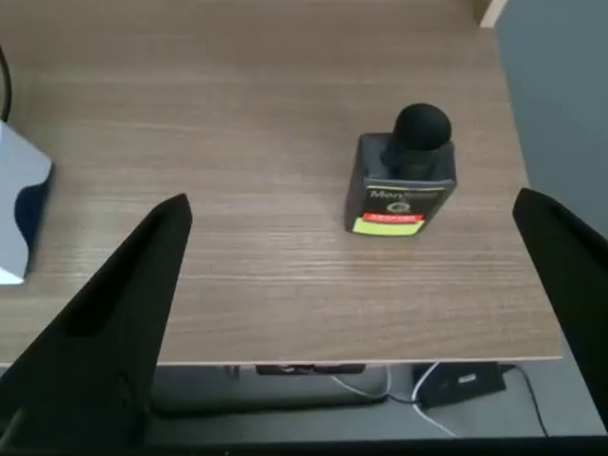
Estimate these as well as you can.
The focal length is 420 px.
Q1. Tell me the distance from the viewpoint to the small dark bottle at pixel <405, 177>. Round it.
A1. 25 cm

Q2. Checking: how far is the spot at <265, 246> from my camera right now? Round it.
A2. 35 cm

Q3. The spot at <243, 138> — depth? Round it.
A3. 39 cm

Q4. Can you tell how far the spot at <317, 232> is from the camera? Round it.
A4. 35 cm

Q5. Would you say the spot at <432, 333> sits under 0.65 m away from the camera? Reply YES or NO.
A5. YES

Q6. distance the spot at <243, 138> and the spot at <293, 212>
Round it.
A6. 9 cm

